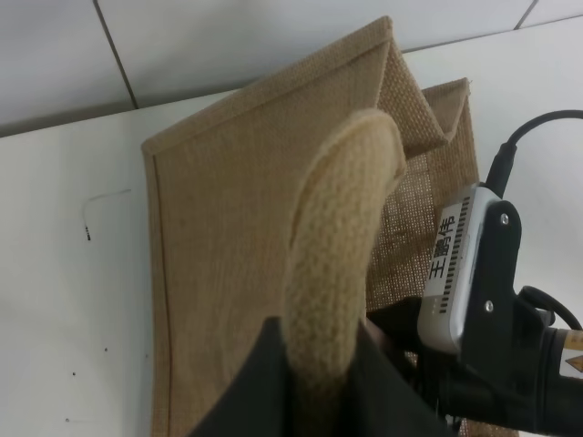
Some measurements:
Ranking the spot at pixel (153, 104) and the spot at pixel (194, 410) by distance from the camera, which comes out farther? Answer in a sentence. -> Seen from the camera, of the spot at pixel (153, 104) and the spot at pixel (194, 410) the further one is the spot at pixel (153, 104).
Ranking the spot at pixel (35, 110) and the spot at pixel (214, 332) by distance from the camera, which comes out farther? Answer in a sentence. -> Seen from the camera, of the spot at pixel (35, 110) and the spot at pixel (214, 332) the further one is the spot at pixel (35, 110).
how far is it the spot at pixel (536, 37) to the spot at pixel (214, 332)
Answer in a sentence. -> The estimated distance from the spot at pixel (214, 332) to the spot at pixel (536, 37) is 40.5 centimeters.
